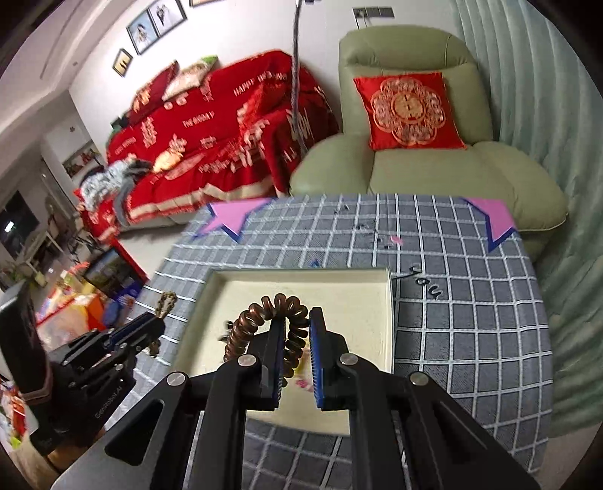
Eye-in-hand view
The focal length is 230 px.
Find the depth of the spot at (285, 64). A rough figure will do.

Around 1.07 metres.

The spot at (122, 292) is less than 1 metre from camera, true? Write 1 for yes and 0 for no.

1

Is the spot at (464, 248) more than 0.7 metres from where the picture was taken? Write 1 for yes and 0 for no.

0

